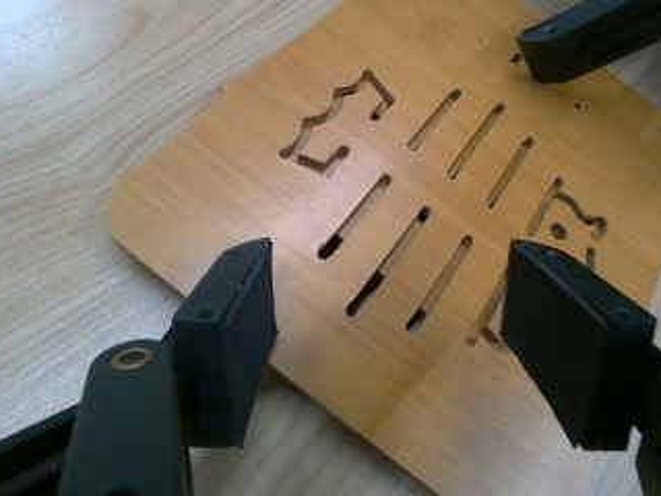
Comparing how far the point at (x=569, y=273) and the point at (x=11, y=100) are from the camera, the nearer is the point at (x=569, y=273).
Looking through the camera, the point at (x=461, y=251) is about 13.5 cm away.
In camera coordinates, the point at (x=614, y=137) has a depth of 16.4 cm.
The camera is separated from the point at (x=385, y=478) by 11.2 cm.
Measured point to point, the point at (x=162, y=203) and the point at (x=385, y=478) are 9.0 cm apart.
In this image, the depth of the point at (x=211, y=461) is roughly 10.7 cm.
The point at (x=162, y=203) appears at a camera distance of 11.6 cm.
